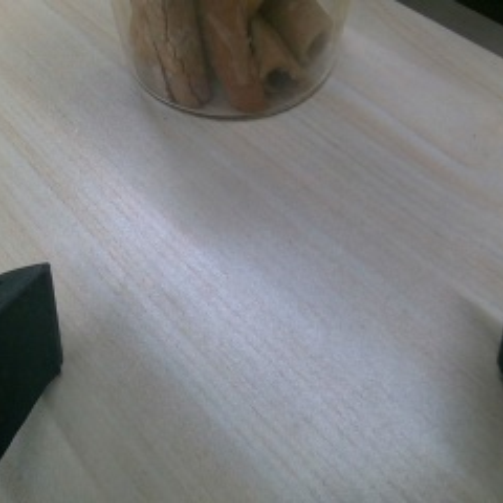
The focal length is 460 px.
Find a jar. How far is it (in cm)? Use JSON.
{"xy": [231, 57], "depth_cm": 11.1}
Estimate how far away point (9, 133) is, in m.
0.125
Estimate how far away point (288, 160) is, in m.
0.120
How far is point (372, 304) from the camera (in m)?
0.102
